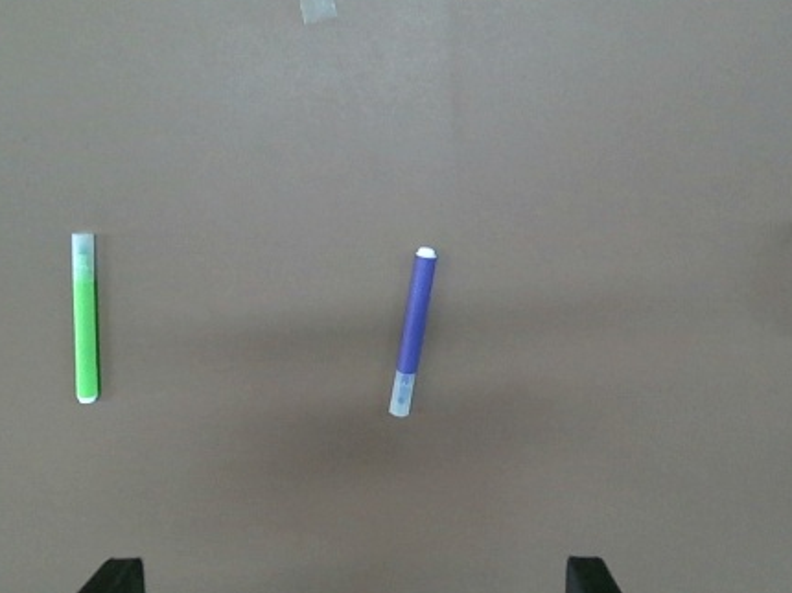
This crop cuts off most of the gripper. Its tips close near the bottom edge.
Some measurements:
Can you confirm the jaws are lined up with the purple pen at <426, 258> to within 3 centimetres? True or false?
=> false
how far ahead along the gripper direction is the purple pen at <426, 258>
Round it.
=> 37 centimetres
